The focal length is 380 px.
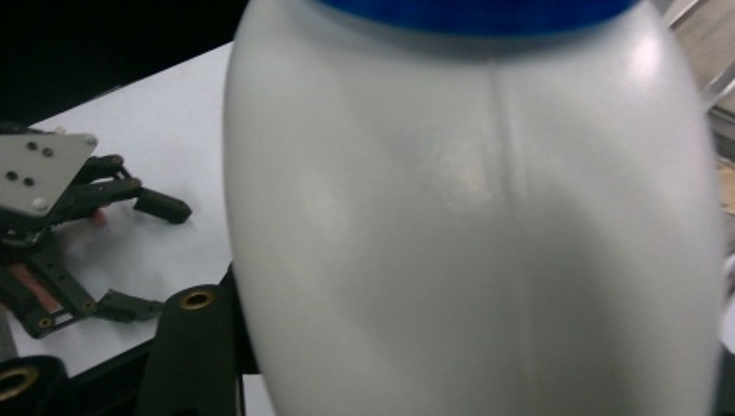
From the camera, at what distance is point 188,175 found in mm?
356

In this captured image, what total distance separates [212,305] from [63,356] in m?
0.280

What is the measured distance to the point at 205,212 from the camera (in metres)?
0.332

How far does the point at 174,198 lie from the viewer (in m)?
0.313

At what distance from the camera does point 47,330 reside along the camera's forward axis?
22.3cm

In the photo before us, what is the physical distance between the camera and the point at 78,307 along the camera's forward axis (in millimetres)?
233

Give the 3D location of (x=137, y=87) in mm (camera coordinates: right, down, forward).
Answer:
(-263, -138, 429)

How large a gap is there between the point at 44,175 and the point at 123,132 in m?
0.205

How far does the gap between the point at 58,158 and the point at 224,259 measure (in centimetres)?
13.1

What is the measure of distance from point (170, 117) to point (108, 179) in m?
0.129

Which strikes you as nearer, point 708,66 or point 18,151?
point 18,151

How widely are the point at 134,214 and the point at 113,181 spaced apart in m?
0.049

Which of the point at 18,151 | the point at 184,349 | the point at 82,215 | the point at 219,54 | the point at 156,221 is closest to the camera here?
the point at 184,349

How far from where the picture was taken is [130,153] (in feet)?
1.227

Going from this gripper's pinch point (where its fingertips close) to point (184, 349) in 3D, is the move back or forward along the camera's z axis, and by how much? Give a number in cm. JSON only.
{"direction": "back", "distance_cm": 5.1}

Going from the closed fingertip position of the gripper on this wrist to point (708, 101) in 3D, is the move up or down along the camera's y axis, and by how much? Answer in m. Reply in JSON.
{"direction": "up", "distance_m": 0.380}

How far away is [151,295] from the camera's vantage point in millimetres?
289

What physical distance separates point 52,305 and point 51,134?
106 millimetres

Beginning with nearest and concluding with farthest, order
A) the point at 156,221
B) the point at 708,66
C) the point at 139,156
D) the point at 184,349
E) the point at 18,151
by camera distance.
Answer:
the point at 184,349 < the point at 18,151 < the point at 156,221 < the point at 139,156 < the point at 708,66

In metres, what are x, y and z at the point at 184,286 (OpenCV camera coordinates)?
(-0.142, 0.062, 0.293)

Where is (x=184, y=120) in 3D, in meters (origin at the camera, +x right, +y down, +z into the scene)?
(-0.194, -0.093, 0.400)

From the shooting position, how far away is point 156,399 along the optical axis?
2.02 inches

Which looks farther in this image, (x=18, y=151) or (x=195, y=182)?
(x=195, y=182)

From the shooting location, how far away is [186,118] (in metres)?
0.401

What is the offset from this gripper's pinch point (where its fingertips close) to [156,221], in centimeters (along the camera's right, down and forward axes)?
(-19.2, 0.5, 21.5)

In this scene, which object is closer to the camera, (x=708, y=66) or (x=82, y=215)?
(x=82, y=215)

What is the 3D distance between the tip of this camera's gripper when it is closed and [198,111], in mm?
367
